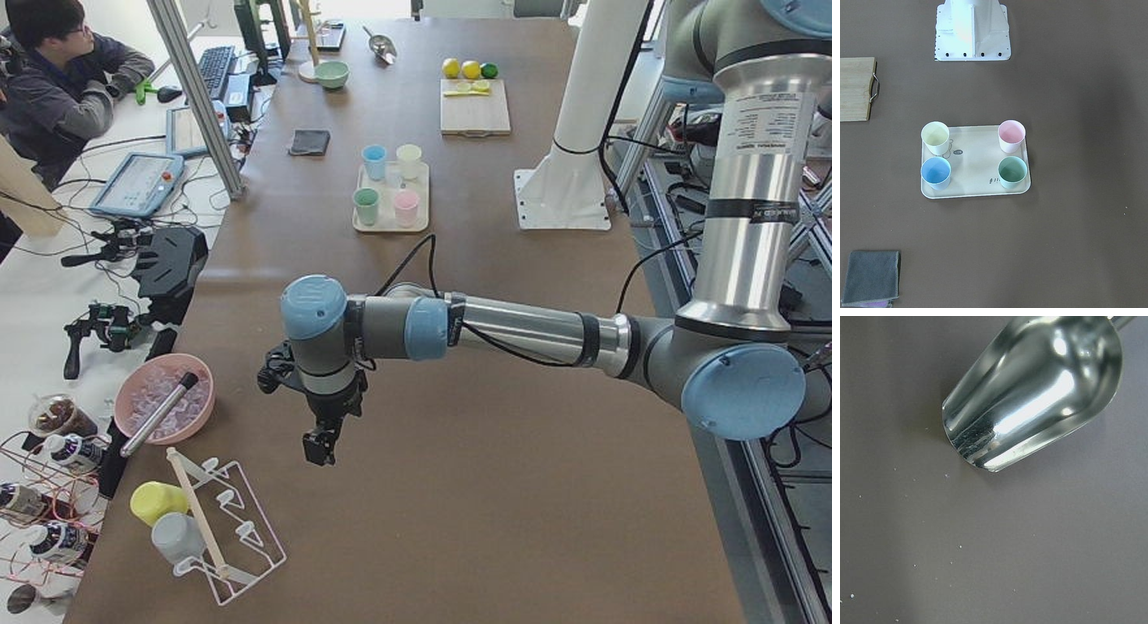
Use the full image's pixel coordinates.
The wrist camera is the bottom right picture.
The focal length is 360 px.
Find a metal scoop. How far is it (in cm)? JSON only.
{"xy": [1038, 385], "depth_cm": 28.0}
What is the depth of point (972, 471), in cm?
31.0
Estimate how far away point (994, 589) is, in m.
0.32
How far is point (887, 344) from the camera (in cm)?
30.0
